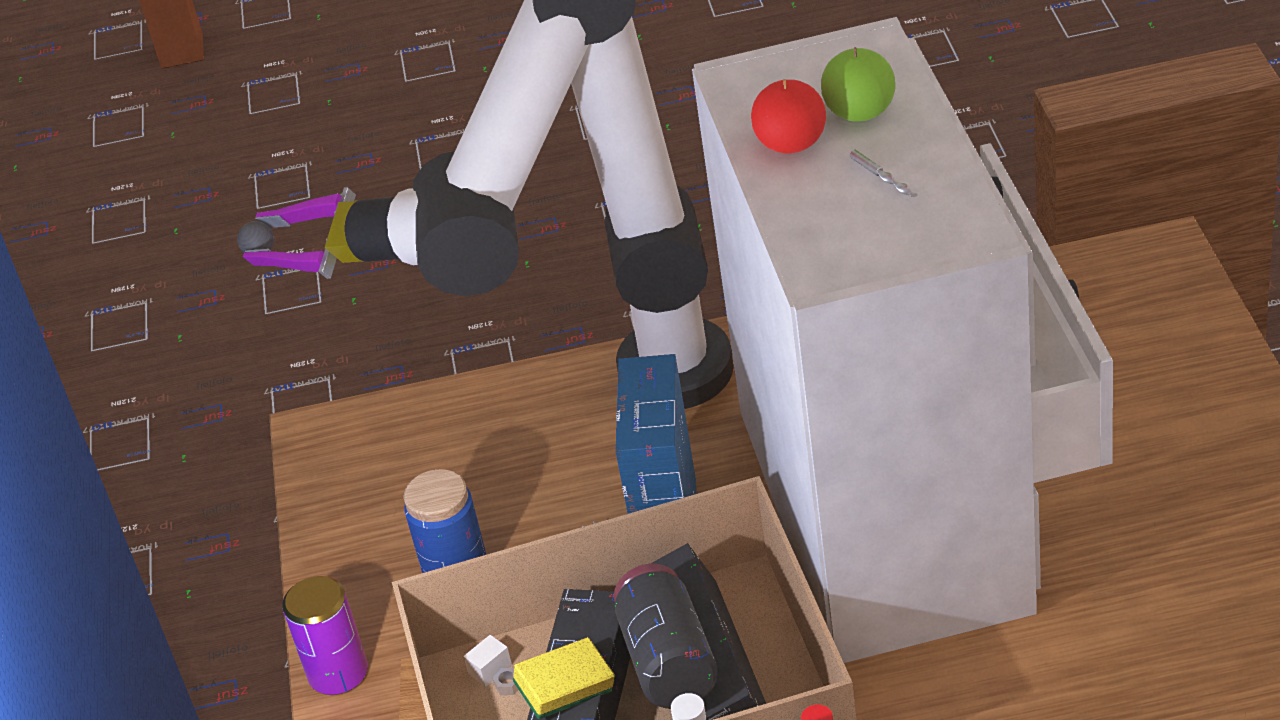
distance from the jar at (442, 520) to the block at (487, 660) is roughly 0.16 meters
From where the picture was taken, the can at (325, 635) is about 2.40 meters away.
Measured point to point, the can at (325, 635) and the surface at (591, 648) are 0.28 meters apart.
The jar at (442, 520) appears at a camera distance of 2.46 meters.
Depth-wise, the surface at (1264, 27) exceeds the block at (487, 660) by 2.25 meters.
